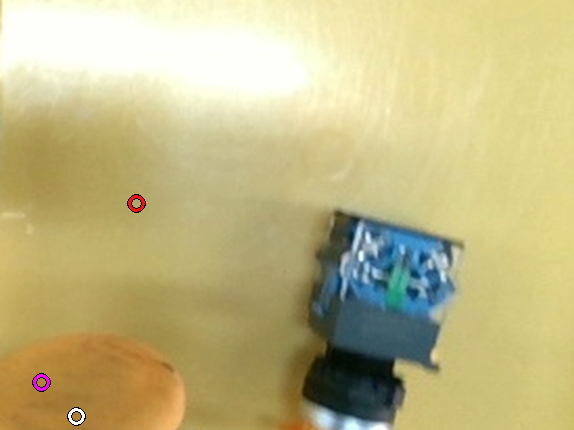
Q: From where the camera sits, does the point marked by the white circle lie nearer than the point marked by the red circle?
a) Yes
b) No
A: a) Yes
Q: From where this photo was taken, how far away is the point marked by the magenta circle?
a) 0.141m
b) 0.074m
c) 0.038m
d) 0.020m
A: a) 0.141m
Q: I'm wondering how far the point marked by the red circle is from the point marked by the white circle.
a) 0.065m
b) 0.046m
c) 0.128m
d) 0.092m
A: c) 0.128m
